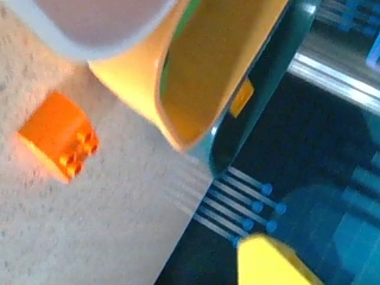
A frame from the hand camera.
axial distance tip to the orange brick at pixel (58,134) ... 5.9 in
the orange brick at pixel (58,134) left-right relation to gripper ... left
